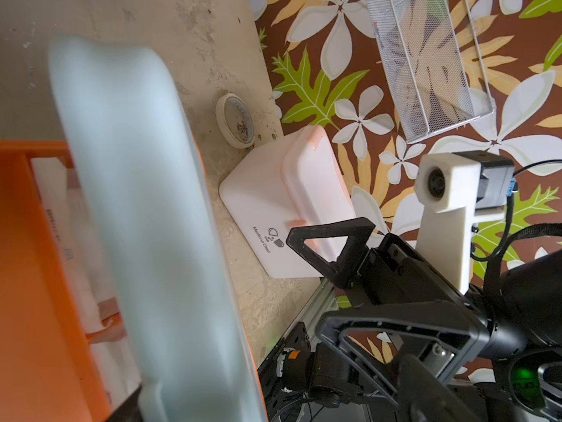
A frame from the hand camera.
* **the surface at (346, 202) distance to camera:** 498 mm
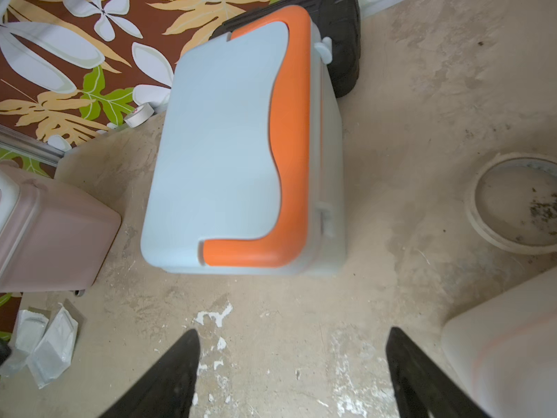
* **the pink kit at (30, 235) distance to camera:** 370 mm
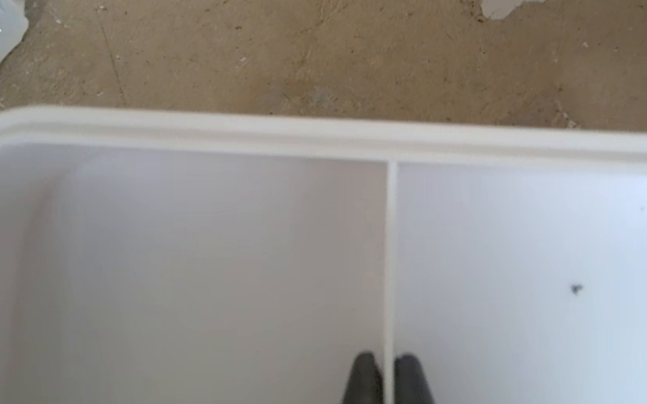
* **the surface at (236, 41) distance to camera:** 212 mm
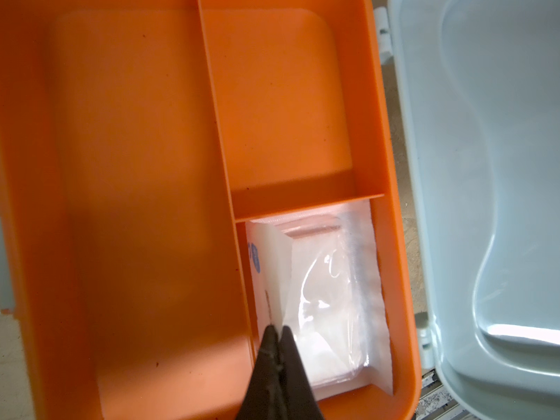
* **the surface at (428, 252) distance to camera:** 116 mm
